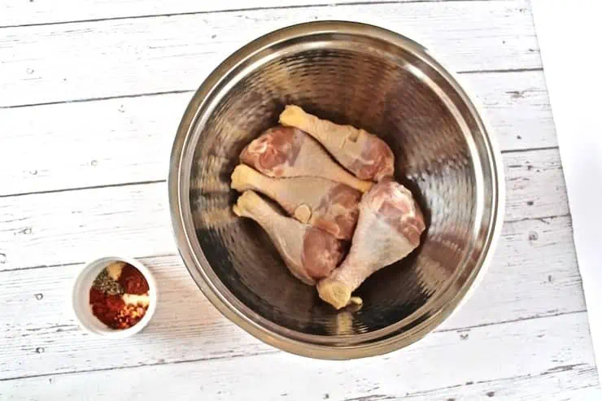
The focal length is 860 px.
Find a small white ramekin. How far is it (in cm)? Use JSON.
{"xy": [85, 298], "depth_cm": 77.3}
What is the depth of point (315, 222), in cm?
76.8
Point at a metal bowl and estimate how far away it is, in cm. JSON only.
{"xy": [364, 102], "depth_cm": 78.0}
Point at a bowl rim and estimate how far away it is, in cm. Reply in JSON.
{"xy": [202, 264], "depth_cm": 70.1}
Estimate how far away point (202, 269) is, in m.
0.699
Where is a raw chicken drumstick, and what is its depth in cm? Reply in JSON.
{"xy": [295, 157], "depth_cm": 77.4}
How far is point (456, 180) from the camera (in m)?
0.745
